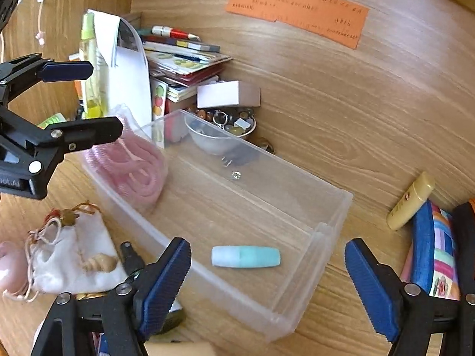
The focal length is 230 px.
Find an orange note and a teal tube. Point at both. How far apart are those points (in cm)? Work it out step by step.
Orange note: pixel (296, 11), depth ~ 25.6 cm
Teal tube: pixel (246, 257), depth ~ 23.1 cm
Offset across the image ~ 31.9 cm
Depth offset = 25.6 - 23.1 = 2.5 cm
Total distance = sqrt(offset across the image**2 + depth offset**2) = sqrt(31.9**2 + 2.5**2) = 32.0 cm
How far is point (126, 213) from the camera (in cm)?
17.3
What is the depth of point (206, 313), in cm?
19.4
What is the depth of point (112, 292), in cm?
6.4
